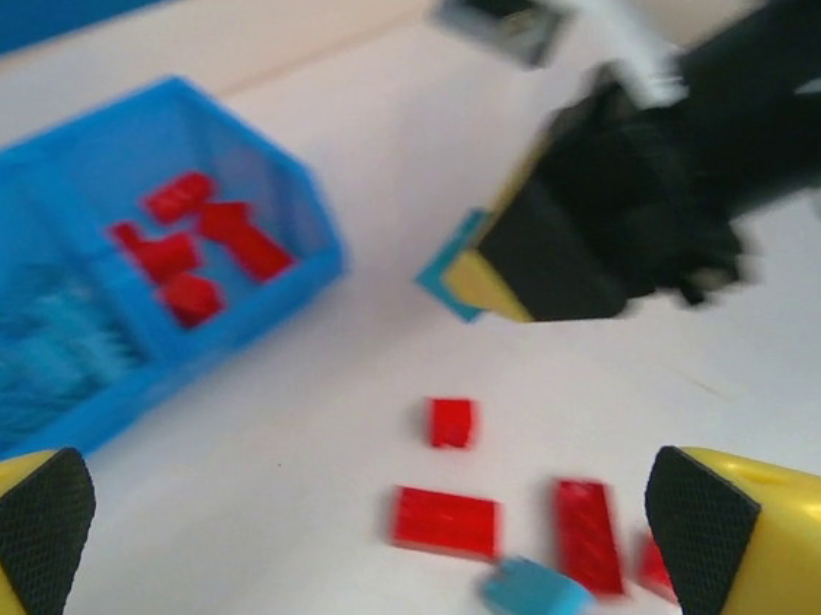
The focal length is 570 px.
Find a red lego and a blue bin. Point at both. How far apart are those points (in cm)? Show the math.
Red lego: pixel (446, 524), depth ≈ 34.1 cm
Blue bin: pixel (9, 265), depth ≈ 50.2 cm
Gap across the image ≈ 39.3 cm
Depth gap = 50.2 - 34.1 = 16.1 cm
Total distance = sqrt(gap across the image^2 + depth gap^2) = sqrt(39.3^2 + 16.1^2) = 42.5 cm
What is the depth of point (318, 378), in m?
0.433
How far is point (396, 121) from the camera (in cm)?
65.1
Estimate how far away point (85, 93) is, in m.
0.601
